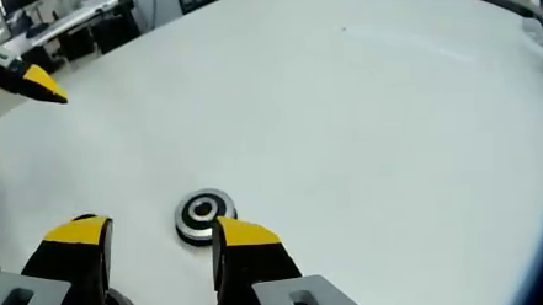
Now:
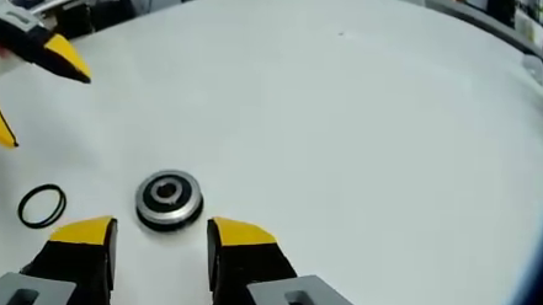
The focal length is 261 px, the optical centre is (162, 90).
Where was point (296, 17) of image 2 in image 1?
[297, 16]
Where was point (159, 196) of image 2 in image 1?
[197, 214]
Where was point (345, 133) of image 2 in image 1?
[357, 130]
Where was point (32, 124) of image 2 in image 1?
[56, 155]
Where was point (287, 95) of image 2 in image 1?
[299, 99]
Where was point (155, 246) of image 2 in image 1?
[193, 260]
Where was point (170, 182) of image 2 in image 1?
[206, 201]
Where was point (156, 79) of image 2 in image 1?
[172, 97]
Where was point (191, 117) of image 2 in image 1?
[211, 132]
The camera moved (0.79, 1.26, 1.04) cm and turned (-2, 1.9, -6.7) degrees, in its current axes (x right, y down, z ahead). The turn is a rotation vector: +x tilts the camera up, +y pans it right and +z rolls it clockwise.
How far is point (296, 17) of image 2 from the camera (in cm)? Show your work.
Same point in image 1: (297, 16)
Lens distortion: too large to triangulate
Depth ≈ 48.6 cm
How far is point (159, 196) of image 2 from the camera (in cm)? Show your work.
Same point in image 1: (197, 214)
Lens distortion: too large to triangulate
Depth ≈ 15.1 cm
